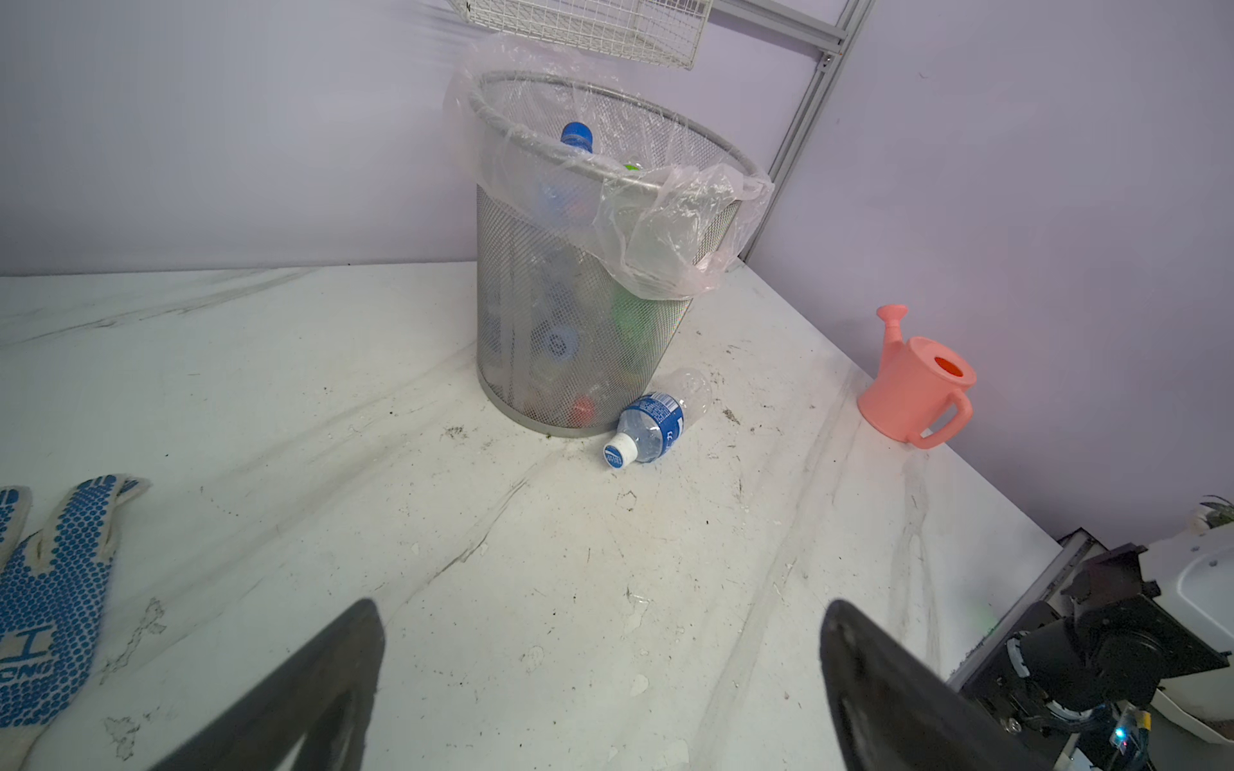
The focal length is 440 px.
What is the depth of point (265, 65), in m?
0.47
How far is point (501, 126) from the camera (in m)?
0.30
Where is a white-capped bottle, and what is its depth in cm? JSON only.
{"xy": [653, 421], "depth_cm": 45.8}
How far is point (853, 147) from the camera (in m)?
0.80
